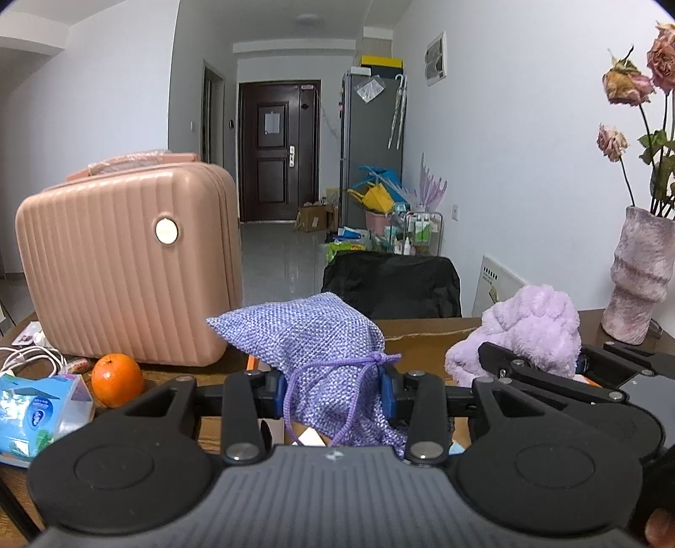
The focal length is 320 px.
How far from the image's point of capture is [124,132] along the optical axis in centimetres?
195.2

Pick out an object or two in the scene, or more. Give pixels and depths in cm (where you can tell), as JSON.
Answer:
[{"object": "purple woven drawstring pouch", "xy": [311, 337], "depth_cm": 12.8}, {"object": "pink ribbed suitcase", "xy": [127, 262], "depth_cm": 27.9}, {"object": "blue tissue pack", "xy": [37, 415]}]

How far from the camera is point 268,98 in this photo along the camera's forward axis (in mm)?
3861

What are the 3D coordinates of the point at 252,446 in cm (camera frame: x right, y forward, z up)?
(-1.9, 6.2, -3.7)

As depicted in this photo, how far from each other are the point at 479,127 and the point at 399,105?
1433 mm

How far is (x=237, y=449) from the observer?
60 mm

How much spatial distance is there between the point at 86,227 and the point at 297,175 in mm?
4364

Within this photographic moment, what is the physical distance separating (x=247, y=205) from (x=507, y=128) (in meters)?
3.96

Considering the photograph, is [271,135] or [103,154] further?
[271,135]

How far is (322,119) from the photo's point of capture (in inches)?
158.71

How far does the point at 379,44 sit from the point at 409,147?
1.51 m

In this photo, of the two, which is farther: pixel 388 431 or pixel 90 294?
pixel 90 294

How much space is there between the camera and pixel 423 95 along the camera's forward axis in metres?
2.02

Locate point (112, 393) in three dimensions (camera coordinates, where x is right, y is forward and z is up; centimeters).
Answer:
(-23.0, 25.1, -11.5)

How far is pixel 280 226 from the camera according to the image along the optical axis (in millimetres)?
4357

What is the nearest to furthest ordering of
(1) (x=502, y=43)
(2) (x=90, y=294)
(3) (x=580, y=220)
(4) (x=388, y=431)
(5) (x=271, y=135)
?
(4) (x=388, y=431), (2) (x=90, y=294), (3) (x=580, y=220), (1) (x=502, y=43), (5) (x=271, y=135)

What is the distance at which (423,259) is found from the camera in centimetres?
110.9

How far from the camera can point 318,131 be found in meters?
4.12
